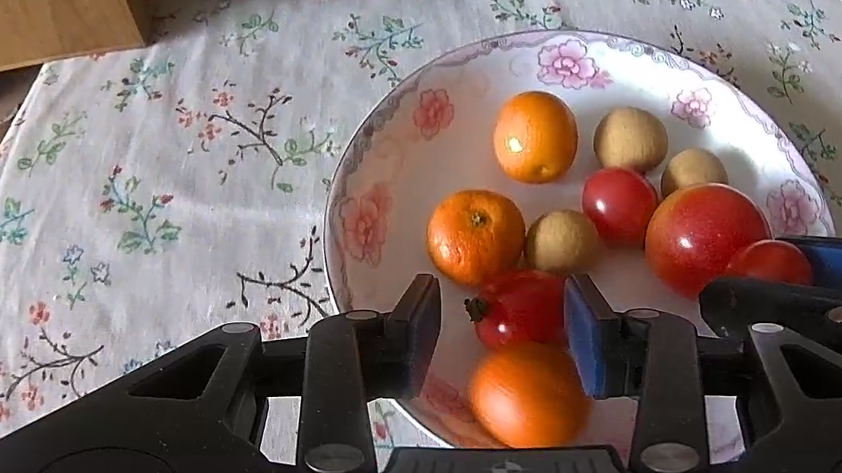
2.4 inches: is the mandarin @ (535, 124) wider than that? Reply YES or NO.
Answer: NO
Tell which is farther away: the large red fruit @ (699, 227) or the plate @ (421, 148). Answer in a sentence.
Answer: I'd go with the plate.
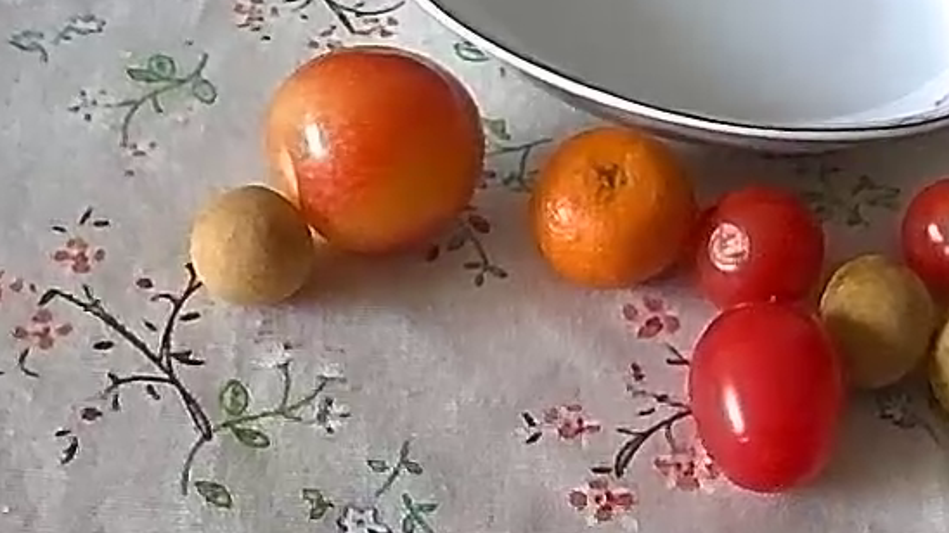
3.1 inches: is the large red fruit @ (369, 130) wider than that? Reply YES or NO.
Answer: NO
